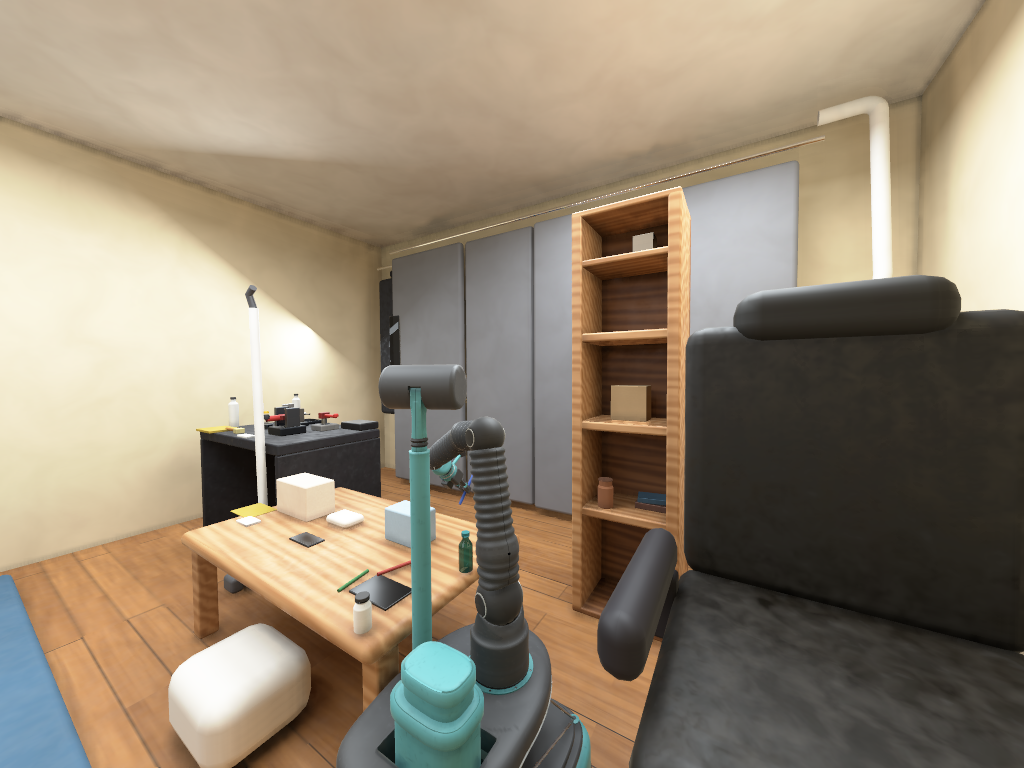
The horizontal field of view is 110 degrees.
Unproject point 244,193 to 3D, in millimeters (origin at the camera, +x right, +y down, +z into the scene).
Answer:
(-2185, -1556, 2952)

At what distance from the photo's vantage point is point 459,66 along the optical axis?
1.741m

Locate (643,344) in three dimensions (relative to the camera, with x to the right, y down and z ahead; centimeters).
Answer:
(64.6, -19.4, 177.6)

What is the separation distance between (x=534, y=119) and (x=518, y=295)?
3.783ft

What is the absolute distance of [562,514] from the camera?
9.376 feet

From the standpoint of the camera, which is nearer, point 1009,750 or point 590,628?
point 1009,750

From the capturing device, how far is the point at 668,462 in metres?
1.462

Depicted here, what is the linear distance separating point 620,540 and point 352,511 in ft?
4.424

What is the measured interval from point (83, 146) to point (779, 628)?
416.8 centimetres

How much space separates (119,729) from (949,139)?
157.75 inches

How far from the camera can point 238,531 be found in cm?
152.9

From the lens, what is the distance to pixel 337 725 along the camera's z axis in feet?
3.792

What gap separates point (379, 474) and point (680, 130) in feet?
9.635

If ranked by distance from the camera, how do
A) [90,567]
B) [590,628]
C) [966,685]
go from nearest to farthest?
[966,685]
[590,628]
[90,567]

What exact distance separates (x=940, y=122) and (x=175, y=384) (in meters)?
4.873

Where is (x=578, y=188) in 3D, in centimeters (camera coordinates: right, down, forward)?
(53.5, -157.2, 290.6)

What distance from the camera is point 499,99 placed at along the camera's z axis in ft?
6.408

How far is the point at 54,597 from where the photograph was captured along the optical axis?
6.008 feet

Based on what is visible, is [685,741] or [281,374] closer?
[685,741]

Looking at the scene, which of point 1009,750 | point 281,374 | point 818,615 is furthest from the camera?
point 281,374

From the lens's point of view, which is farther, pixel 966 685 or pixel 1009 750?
pixel 966 685

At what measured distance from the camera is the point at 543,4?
57.10 inches

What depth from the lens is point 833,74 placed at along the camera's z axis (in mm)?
1802
